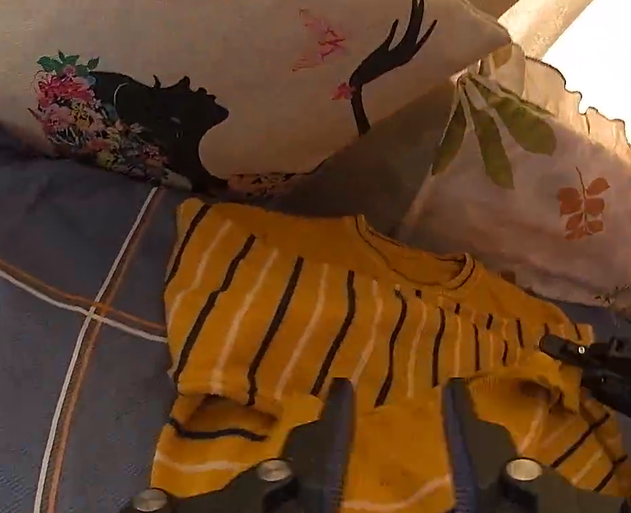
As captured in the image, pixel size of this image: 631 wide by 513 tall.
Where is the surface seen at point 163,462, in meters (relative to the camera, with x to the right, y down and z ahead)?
(-0.084, 0.103, 0.189)

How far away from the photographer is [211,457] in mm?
199

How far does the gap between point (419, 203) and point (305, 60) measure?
0.224 meters

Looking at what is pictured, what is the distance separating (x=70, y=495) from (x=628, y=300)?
2.420 ft

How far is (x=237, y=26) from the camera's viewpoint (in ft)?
0.687

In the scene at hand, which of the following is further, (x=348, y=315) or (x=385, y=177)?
(x=385, y=177)

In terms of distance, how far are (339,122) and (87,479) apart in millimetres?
272

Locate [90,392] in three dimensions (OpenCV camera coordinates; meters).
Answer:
(-0.132, 0.073, 0.205)

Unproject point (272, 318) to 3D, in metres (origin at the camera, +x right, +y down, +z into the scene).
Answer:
(-0.026, 0.036, 0.245)

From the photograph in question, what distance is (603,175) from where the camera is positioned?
34.3cm

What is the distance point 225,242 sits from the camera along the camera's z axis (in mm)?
290

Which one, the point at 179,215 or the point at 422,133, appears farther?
the point at 422,133

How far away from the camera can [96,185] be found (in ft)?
0.987

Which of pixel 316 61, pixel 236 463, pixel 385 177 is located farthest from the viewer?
pixel 385 177

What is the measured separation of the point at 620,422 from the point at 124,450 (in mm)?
434

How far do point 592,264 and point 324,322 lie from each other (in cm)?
36.8

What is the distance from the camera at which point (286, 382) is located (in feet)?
0.772

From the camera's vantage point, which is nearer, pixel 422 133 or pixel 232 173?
pixel 232 173

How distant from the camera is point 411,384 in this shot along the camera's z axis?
26.9 centimetres

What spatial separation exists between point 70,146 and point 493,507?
13.81 inches

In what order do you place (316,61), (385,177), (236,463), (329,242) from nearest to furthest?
(236,463) → (316,61) → (329,242) → (385,177)

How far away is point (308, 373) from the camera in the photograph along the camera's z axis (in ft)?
0.798

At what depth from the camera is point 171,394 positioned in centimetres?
22.6
